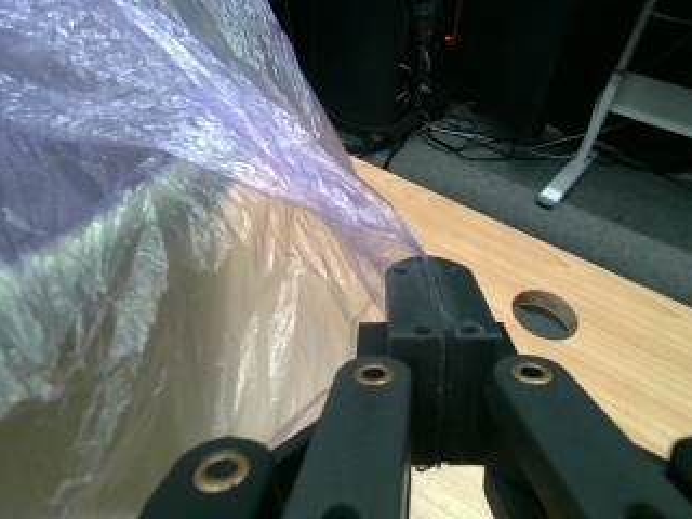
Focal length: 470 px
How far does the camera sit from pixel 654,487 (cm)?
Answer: 4.7 centimetres
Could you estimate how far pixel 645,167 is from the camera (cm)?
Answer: 179.2 centimetres
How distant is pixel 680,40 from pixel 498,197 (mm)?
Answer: 800 millimetres
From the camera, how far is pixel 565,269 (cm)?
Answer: 38.0 centimetres
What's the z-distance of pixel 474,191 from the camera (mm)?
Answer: 1623 millimetres
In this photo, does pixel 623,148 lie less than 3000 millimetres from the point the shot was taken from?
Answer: Yes
